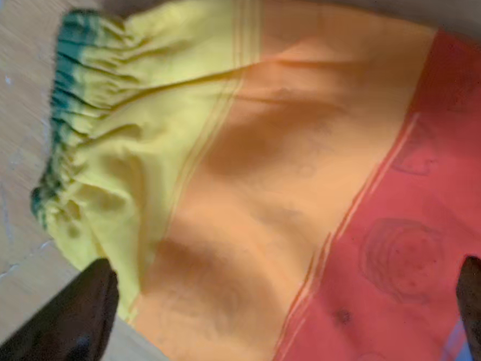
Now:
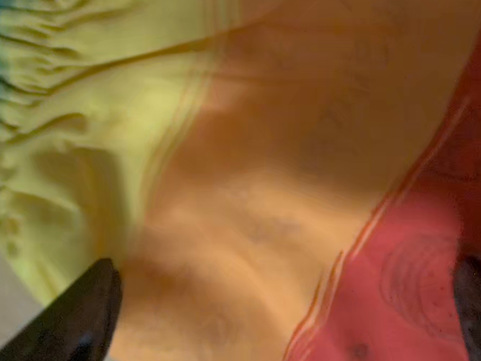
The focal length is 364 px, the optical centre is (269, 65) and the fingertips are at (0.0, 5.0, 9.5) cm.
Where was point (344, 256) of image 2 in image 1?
[331, 237]
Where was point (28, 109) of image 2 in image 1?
[97, 120]
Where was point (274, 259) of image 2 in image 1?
[278, 239]
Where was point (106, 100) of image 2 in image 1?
[156, 114]
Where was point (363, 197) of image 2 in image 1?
[346, 188]
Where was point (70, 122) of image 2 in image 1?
[129, 130]
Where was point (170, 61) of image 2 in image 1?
[205, 86]
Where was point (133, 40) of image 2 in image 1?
[179, 70]
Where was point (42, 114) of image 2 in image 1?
[107, 124]
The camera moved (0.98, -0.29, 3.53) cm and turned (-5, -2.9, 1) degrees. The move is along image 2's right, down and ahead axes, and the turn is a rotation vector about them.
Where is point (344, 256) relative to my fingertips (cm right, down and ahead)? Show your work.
Match in image 1: (331, 237)
Lens distortion: small
Corrected for the turn = (331, 237) rotated by (5, 2.9, -1) degrees = (350, 200)
Parallax in y = 200 - 256 = -56 px
Pixels from centre = 200 - 65 = 135 px
Depth = (focal length * move down - pixels from centre * move ahead) / parallax = (364 * (-0.29) - 135 * 3.53) / (-56) = (-105.56 - 476.55) / (-56) = -582.11 / (-56) = 10.4 cm
Right of the camera ~ 2.1 cm
Down from the camera ~ 5.1 cm
From the fingertips = (right, down, depth) - fingertips = (2.1, 5.1, 10.4) - (0.0, 5.0, 9.5) = (2.1, 0.1, 0.9) cm
Between the fingers? maybe
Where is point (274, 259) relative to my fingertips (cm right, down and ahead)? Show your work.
Match in image 1: (278, 239)
Lens distortion: small
Corrected for the turn = (278, 239) rotated by (5, 2.9, -1) degrees = (298, 202)
Parallax in y = 202 - 259 = -57 px
Pixels from centre = 202 - 65 = 137 px
Depth = (focal length * move down - pixels from centre * move ahead) / parallax = (364 * (-0.29) - 137 * 3.53) / (-57) = (-105.56 - 483.61) / (-57) = -589.17 / (-57) = 10.3 cm
Right of the camera ~ 0.1 cm
Down from the camera ~ 5.2 cm
From the fingertips = (right, down, depth) - fingertips = (0.1, 5.2, 10.3) - (0.0, 5.0, 9.5) = (0.1, 0.2, 0.8) cm
Between the fingers? maybe
